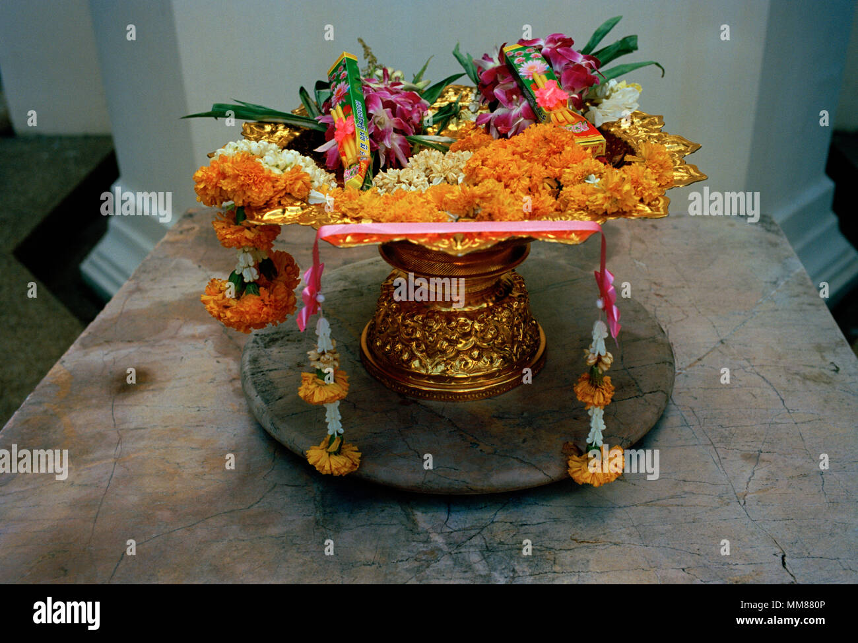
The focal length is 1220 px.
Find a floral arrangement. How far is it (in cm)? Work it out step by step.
Location: (432, 185)
Endpoints: (209, 282), (662, 72)
Size in pixels = √((662 - 209)² + (282 - 72)²) = 499 px
True size ≈ 42.8 cm
Distance = focal length · true size / size in pixels = 1220 · 42.8 / 499 = 104.6 cm
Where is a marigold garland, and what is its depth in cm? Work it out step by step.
Location: (515, 182)
Endpoints: (320, 190), (670, 169)
Size in pixels = √((670 - 320)² + (190 - 169)²) = 351 px
True size ≈ 28.7 cm
Distance = focal length · true size / size in pixels = 1220 · 28.7 / 351 = 99.8 cm
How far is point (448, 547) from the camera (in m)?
0.982
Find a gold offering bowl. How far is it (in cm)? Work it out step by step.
Location: (486, 274)
Endpoints: (363, 333), (703, 175)
Size in pixels = √((703 - 363)² + (333 - 175)²) = 375 px
True size ≈ 33.8 cm
Distance = focal length · true size / size in pixels = 1220 · 33.8 / 375 = 110.0 cm
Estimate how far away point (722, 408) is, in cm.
112.5
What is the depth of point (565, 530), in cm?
99.6
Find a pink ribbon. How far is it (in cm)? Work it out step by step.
Location: (452, 228)
Endpoints: (313, 251), (606, 249)
Size in pixels = √((606 - 313)² + (251 - 249)²) = 293 px
True size ≈ 22.0 cm
Distance = focal length · true size / size in pixels = 1220 · 22.0 / 293 = 91.6 cm
